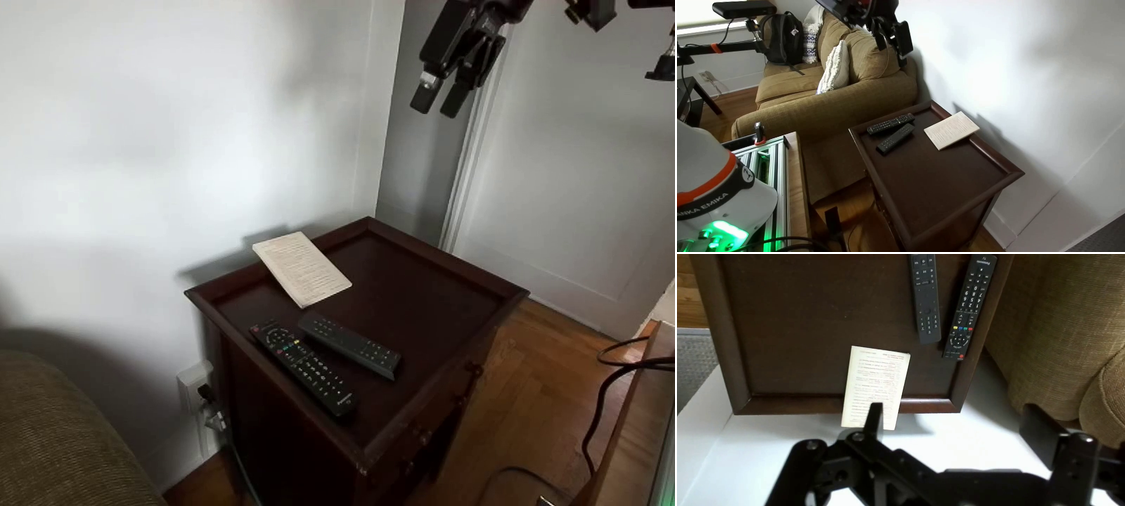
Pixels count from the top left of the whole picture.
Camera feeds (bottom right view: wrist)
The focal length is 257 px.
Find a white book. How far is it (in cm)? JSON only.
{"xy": [874, 384], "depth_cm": 55.5}
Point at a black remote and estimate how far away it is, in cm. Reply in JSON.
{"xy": [926, 299], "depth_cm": 46.9}
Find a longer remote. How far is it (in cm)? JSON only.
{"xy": [971, 306], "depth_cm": 48.5}
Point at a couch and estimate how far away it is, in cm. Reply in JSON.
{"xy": [1055, 342], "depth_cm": 58.2}
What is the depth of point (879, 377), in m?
0.552
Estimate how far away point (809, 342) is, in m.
0.501
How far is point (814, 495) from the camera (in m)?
0.091
